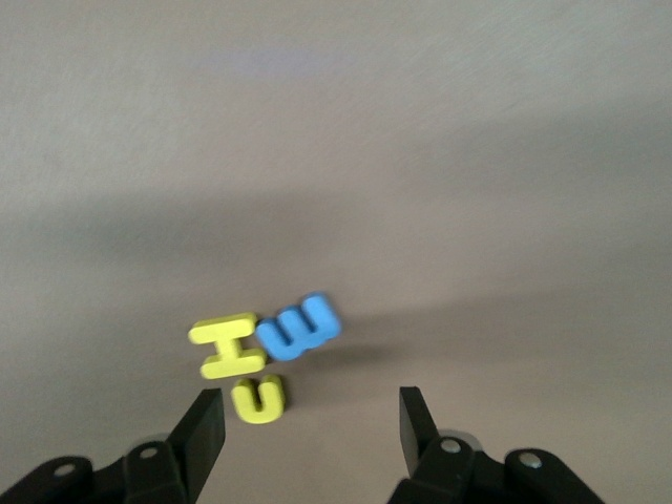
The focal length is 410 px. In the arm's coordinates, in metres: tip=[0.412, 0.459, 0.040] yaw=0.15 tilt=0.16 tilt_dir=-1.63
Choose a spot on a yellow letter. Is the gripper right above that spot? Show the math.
Yellow letter: at (232, 361)
Where the gripper would land: (319, 346)
Offset right in the image ≈ -0.043 m
Offset up in the image ≈ -0.004 m
Image right, in the arm's axes = (cos(yaw), sin(yaw)) = (cos(0.15), sin(0.15)) = (0.989, 0.149)
Image up, in the arm's axes = (-sin(yaw), cos(yaw)) = (-0.149, 0.989)
Move = offset right × image right + offset up × image up = -0.043 × (0.989, 0.149) + (-0.004) × (-0.149, 0.989) = (-0.042, -0.010) m
New position = tip + move = (0.412, 0.459) + (-0.042, -0.010) = (0.370, 0.449) m
Length of the move = √((-0.042)² + (-0.010)²) = 0.043 m
Lined up (within 0.02 m)? 0.043 ≥ 0.02, so no
